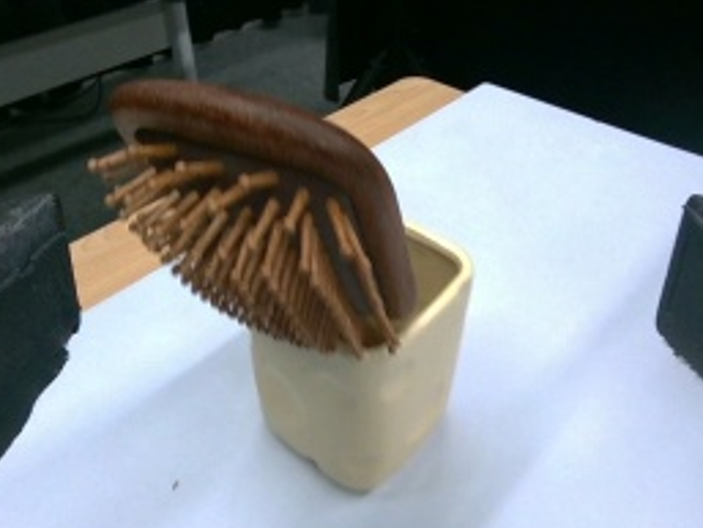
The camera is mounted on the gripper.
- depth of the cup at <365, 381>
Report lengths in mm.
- approx. 233 mm
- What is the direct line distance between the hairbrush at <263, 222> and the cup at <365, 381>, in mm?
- approx. 96 mm
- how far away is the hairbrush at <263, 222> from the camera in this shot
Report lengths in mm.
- approx. 160 mm
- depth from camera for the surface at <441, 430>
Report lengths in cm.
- approx. 32.5 cm
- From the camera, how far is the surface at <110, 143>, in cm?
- approx. 179.6 cm
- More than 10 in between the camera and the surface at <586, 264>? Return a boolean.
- true
